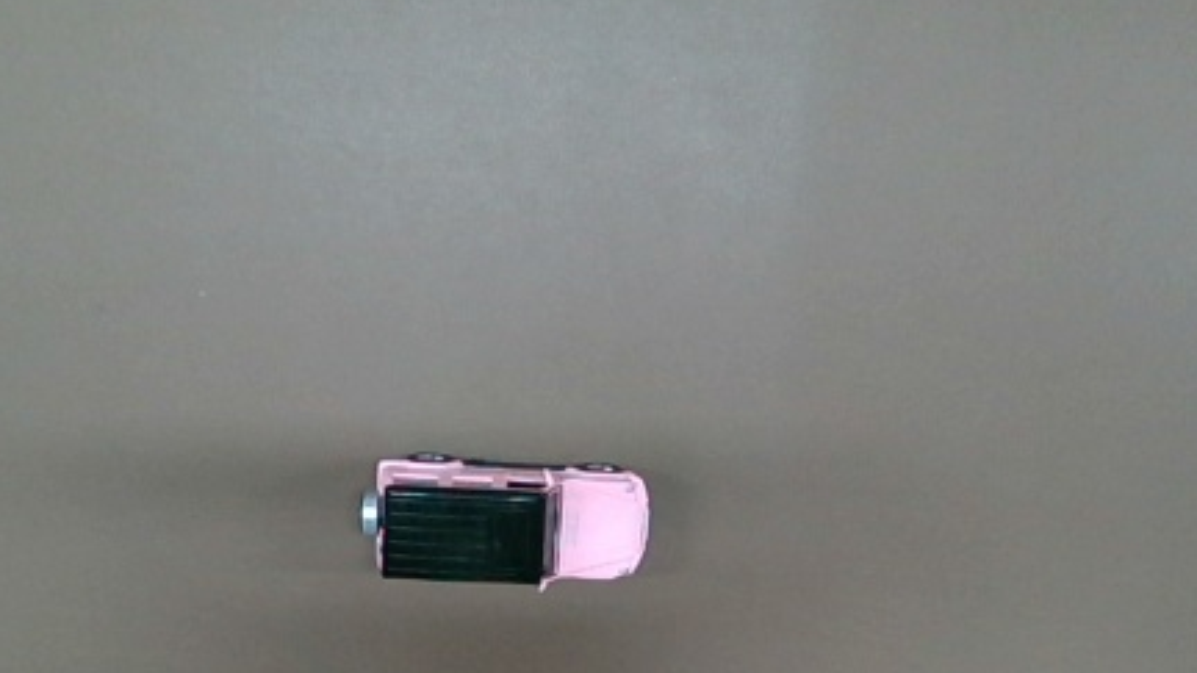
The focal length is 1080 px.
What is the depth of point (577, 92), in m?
0.483
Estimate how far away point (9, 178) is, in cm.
47.8
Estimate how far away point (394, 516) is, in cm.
46.8
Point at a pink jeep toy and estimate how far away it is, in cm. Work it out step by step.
Pixel: (450, 522)
Opposite edges: (361, 512), (646, 530)
Span in the image = sqrt((646 - 361)**2 + (530 - 512)**2) = 286 px
True span ~ 13.0 cm
Depth = focal length * true span / span in the image = 1080 * 13.0 / 286 = 49.1 cm
